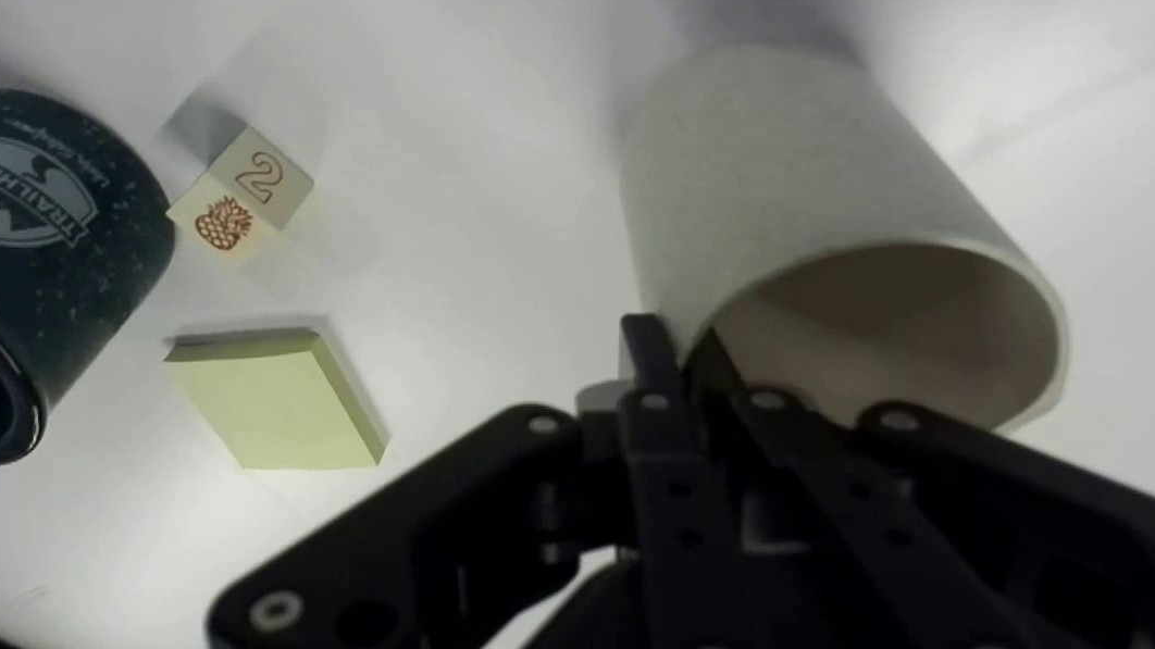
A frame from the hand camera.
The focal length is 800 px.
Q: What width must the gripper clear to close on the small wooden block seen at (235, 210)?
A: 1.5 inches
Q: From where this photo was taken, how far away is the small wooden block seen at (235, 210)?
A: 10.1 inches
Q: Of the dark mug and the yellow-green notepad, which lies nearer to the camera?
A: the dark mug
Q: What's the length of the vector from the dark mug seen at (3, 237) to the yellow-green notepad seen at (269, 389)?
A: 5.5 inches
